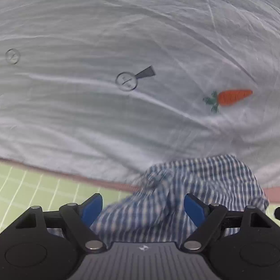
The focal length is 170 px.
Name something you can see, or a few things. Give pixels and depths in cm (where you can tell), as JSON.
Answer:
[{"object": "mat", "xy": [9, 184], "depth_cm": 23.4}, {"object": "blue-and-white checked garment", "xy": [199, 191]}]

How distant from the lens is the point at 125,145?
0.263 meters

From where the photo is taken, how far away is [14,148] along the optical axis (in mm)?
269

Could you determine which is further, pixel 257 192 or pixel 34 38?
pixel 257 192

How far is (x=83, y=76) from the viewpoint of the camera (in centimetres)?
19.9

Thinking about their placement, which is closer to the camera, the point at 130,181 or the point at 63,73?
the point at 63,73

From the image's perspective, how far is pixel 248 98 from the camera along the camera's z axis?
0.614 ft

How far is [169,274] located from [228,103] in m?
0.212

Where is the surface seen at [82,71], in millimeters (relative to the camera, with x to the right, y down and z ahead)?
(-74, -90, 194)

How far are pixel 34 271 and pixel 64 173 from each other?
27.2cm

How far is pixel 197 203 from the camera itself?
0.358 feet

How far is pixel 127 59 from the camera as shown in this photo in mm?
181

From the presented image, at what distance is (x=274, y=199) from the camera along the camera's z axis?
31.8 cm

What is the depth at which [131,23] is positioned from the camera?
0.492 feet

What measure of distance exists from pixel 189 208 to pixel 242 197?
119 millimetres

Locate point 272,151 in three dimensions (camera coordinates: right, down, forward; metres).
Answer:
(0.263, 0.015, 0.256)

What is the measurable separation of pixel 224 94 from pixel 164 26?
11.1cm

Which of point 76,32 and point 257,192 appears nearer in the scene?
point 76,32
